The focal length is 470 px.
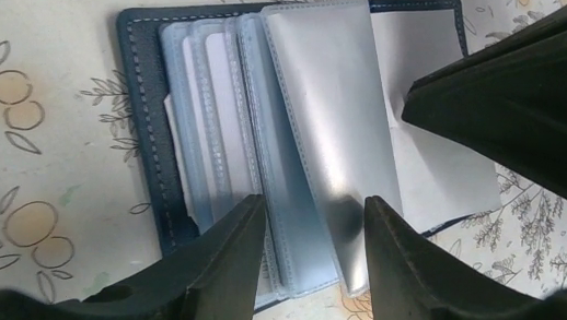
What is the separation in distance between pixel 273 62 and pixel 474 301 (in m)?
0.104

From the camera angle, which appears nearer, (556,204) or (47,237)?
(47,237)

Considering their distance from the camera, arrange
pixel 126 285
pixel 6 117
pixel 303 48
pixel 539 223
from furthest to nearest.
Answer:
pixel 539 223
pixel 303 48
pixel 6 117
pixel 126 285

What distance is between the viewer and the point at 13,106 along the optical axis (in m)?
0.129

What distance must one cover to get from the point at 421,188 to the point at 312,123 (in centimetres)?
7.4

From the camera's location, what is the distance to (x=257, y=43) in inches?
5.87

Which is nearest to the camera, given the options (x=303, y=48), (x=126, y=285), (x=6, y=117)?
(x=126, y=285)

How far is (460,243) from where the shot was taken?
0.225 meters

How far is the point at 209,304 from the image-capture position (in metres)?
0.077

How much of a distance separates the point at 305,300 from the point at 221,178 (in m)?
0.062

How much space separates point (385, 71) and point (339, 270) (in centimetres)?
8.4

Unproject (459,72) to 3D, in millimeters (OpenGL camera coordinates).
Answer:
(67, 33, -173)

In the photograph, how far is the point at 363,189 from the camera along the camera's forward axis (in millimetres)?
160

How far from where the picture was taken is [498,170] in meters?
0.241

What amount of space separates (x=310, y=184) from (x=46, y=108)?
3.12 inches

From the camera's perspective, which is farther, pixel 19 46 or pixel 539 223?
pixel 539 223

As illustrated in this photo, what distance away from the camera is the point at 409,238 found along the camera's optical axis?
0.335ft

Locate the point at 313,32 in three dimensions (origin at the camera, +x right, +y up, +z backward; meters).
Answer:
(0.010, 0.042, -0.151)

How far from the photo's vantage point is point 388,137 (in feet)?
0.564

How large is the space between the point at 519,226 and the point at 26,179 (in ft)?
0.769

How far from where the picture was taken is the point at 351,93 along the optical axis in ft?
0.522

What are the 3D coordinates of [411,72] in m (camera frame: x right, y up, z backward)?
(0.055, 0.038, -0.199)

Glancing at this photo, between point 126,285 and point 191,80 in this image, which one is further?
point 191,80
